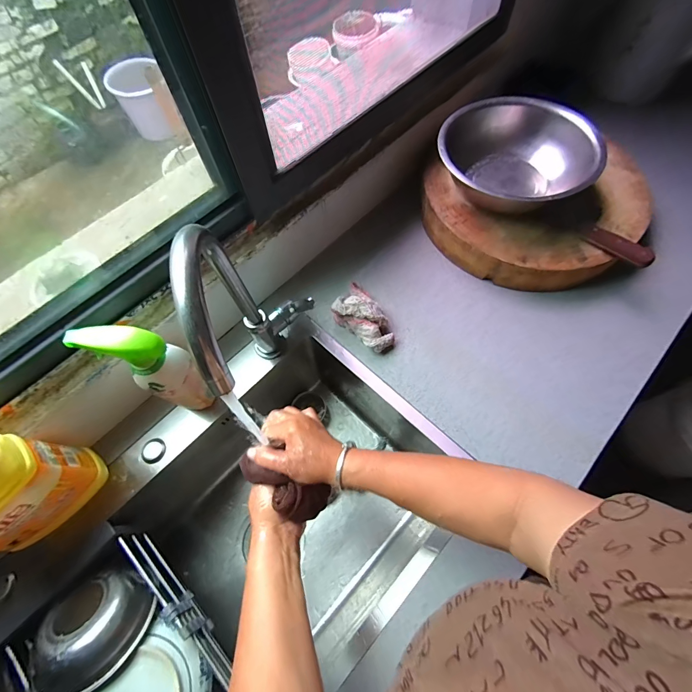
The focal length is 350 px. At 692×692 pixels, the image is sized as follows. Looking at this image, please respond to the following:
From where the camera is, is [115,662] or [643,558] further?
[115,662]

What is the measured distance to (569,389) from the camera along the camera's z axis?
57.4 centimetres

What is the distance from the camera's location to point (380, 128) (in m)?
0.627

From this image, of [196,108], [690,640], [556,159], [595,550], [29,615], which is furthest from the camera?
[556,159]

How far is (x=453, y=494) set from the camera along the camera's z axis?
35.8 cm

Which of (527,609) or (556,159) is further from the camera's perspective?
(556,159)

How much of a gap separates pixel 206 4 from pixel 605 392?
71.5 centimetres

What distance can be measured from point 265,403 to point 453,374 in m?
0.393

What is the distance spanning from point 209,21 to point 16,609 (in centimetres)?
76.4

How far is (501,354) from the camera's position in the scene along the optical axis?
1.977 feet

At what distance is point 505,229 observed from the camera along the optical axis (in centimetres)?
62.9

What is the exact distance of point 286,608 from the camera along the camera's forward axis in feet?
1.143

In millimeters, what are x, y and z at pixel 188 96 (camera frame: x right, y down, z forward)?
(-178, -282, 392)

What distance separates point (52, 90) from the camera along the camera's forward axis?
191.4 cm

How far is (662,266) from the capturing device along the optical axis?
63.2 centimetres

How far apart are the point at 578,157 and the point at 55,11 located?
2.556 m

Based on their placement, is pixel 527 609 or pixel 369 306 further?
pixel 369 306

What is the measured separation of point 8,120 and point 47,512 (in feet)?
8.140

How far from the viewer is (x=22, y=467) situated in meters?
0.392

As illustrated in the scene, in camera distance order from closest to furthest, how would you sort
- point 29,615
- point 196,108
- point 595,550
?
point 595,550 < point 196,108 < point 29,615

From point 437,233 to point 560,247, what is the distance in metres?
0.212

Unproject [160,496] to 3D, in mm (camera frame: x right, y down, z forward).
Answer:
(-346, 281, 648)

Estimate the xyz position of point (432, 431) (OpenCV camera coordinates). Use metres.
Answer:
(0.138, 0.136, 0.553)
